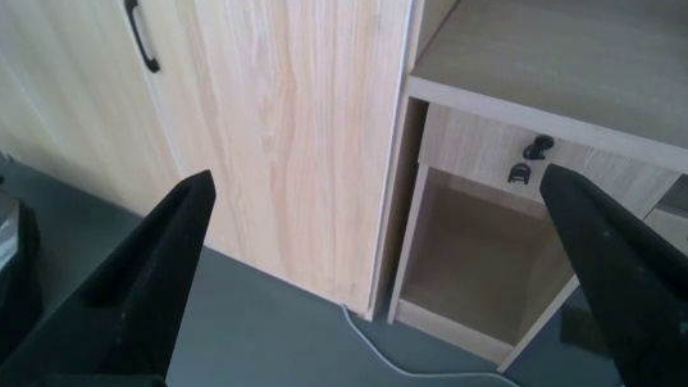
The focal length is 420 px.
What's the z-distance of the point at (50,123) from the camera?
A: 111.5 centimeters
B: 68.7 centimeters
A
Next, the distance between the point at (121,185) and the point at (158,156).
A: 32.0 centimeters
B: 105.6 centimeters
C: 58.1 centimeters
A
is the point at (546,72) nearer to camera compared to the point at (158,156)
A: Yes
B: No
A
